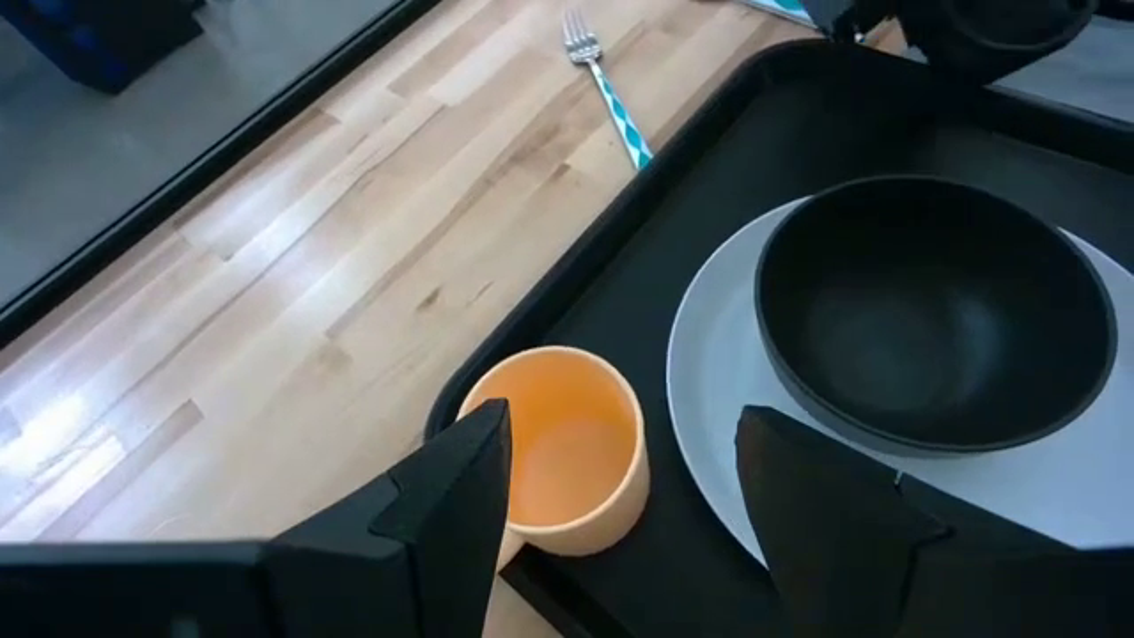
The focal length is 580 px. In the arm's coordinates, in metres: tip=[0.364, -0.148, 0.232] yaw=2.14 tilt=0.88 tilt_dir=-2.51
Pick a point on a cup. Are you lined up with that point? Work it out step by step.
Cup: at (553, 440)
Where the gripper would land if lowered vertically: (628, 577)
Gap right in the image ≈ -0.041 m
Gap up in the image ≈ 0.075 m
Image right, in the arm's axes = (cos(yaw), sin(yaw)) = (cos(2.14), sin(2.14)) = (-0.539, 0.842)
Image up, in the arm's axes = (-sin(yaw), cos(yaw)) = (-0.842, -0.539)
Move = gap right × image right + gap up × image up = -0.041 × (-0.539, 0.842) + 0.075 × (-0.842, -0.539) = (-0.041, -0.075) m
Target = tip + move = (0.364, -0.148) + (-0.041, -0.075) = (0.323, -0.223) m
Length of the move = √((-0.041)² + (-0.075)²) = 0.085 m
Lined up (within 0.02 m)? 0.085 ≥ 0.02, so no
